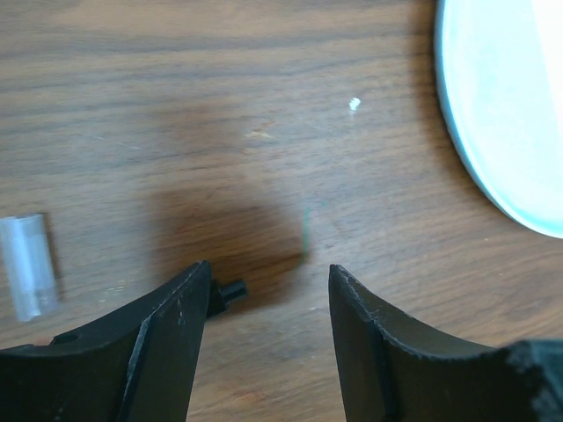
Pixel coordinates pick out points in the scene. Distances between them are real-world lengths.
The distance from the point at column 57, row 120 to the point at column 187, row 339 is 95 millimetres.
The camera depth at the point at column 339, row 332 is 116 millimetres.
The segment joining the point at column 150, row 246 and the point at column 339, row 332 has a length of 85 millimetres.
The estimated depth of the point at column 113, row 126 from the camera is 132 millimetres.
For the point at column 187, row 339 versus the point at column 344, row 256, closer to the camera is the point at column 187, row 339.
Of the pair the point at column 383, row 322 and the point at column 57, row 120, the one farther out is the point at column 57, row 120.
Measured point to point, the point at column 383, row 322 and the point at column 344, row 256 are 83 millimetres apart.
